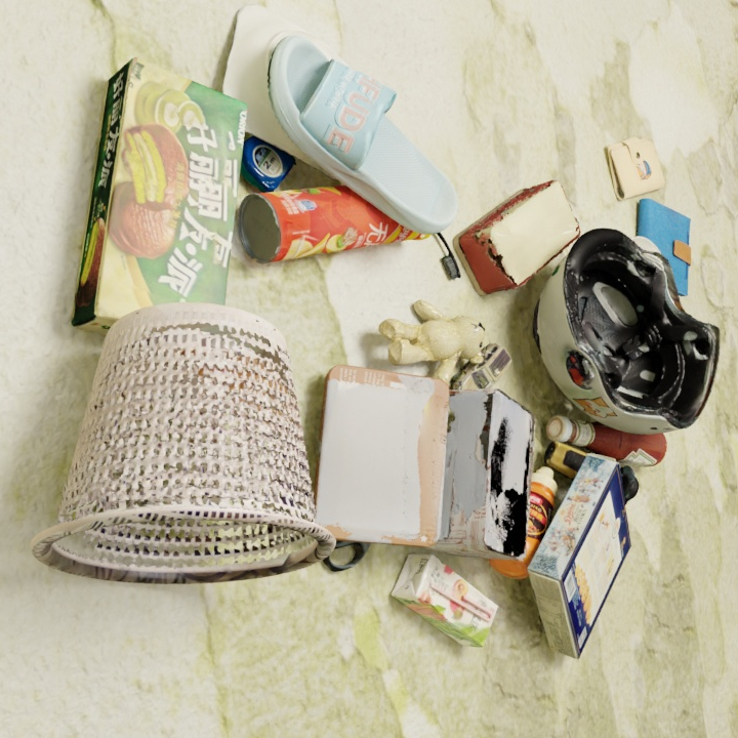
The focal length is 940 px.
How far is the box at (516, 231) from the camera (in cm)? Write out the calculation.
Opposite edges: (467, 274), (570, 203)
True span ≈ 15.6 cm
Span in pixels = sqrt((570 - 467)^2 + (274 - 203)^2) = 125 px
Distance from the camera = focal length * true span / span in pixels = 940 * 15.6 / 125 = 117.3 cm
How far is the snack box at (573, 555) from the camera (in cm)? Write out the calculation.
Opposite edges: (620, 469), (544, 633)
True span ≈ 22.0 cm
Span in pixels = sqrt((620 - 544)^2 + (633 - 469)^2) = 181 px
Distance from the camera = focal length * true span / span in pixels = 940 * 22.0 / 181 = 114.3 cm
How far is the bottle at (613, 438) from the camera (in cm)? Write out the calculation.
Opposite edges: (545, 431), (665, 453)
True span ≈ 16.3 cm
Span in pixels = sqrt((665 - 545)^2 + (453 - 431)^2) = 122 px
Distance from the camera = focal length * true span / span in pixels = 940 * 16.3 / 122 = 125.6 cm
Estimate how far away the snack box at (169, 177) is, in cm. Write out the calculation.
Opposite edges: (137, 59), (97, 329)
True span ≈ 24.5 cm
Span in pixels = sqrt((137 - 97)^2 + (329 - 59)^2) = 273 px
Distance from the camera = focal length * true span / span in pixels = 940 * 24.5 / 273 = 84.4 cm
